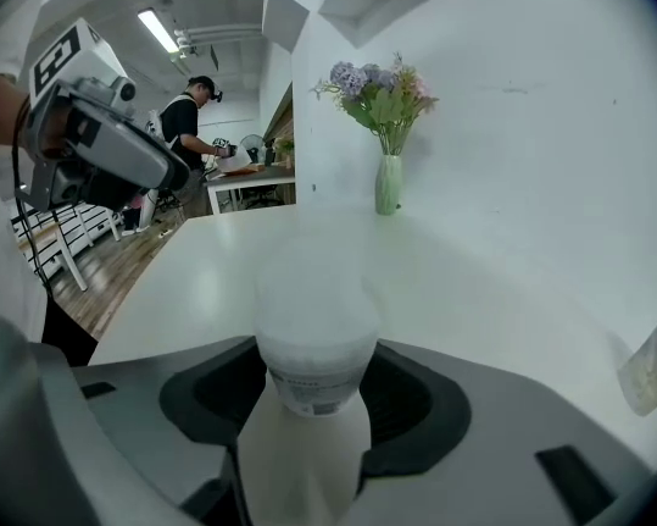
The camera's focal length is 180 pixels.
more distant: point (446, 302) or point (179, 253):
point (179, 253)
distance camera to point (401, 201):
0.511 meters
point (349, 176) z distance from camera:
0.749 meters
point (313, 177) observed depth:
0.718 meters
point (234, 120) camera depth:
4.017 meters
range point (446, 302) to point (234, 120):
6.275 meters
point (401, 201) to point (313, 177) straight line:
0.388 meters
